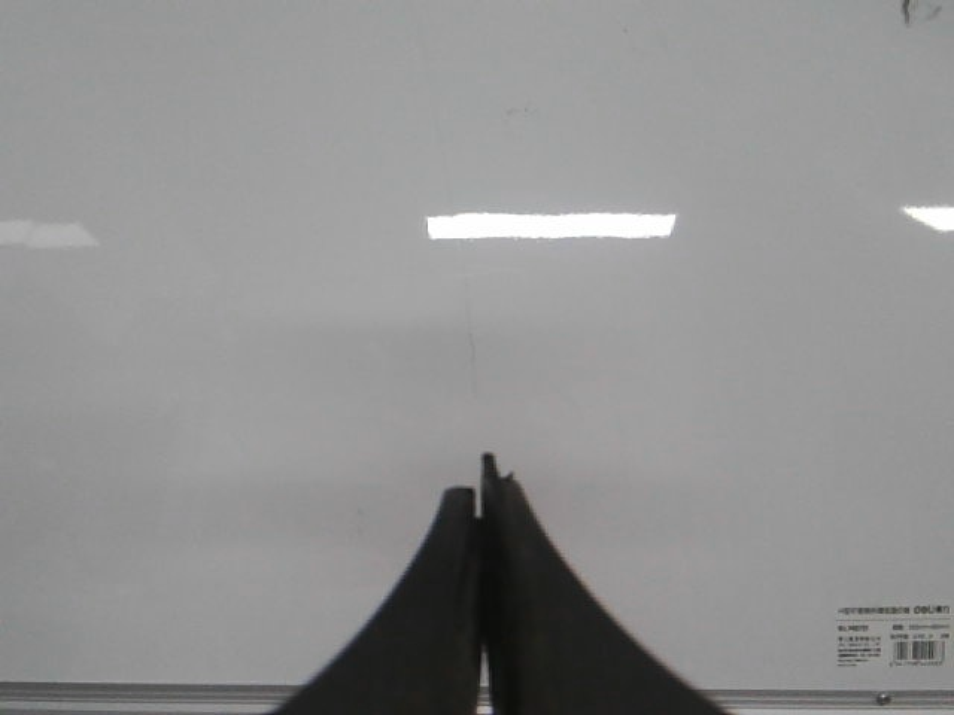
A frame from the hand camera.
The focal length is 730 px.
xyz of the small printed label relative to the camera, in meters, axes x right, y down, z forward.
(0.188, 0.134, 0.330)
